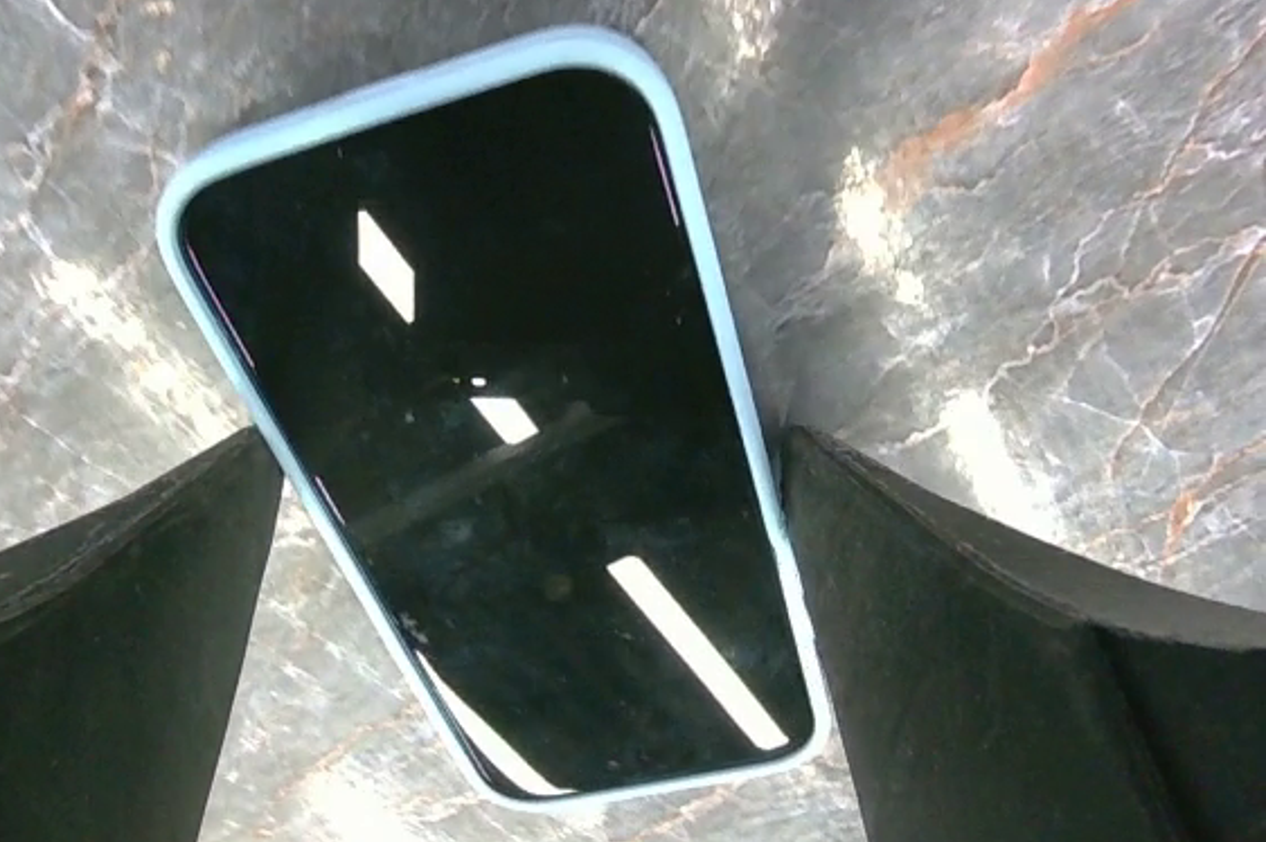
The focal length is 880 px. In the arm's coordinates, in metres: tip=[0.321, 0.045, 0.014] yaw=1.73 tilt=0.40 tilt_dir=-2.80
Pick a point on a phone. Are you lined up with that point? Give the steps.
Phone: at (447, 271)
Going straight down, the gripper lands at: (529, 446)
Gap right in the picture: about -0.011 m
Gap up in the picture: about 0.035 m
Picture right, in the arm's axes = (cos(yaw), sin(yaw)) = (cos(1.73), sin(1.73)) = (-0.159, 0.987)
Picture up, in the arm's axes = (-sin(yaw), cos(yaw)) = (-0.987, -0.159)
Move = gap right * picture right + gap up * picture up = -0.011 * (-0.159, 0.987) + 0.035 * (-0.987, -0.159) = (-0.033, -0.016) m
Goal = tip + move = (0.321, 0.045) + (-0.033, -0.016) = (0.288, 0.029) m
Distance to move = sqrt((-0.033)^2 + (-0.016)^2) = 0.037 m
Lined up (within 0.02 m)? 0.037 >= 0.02, so no
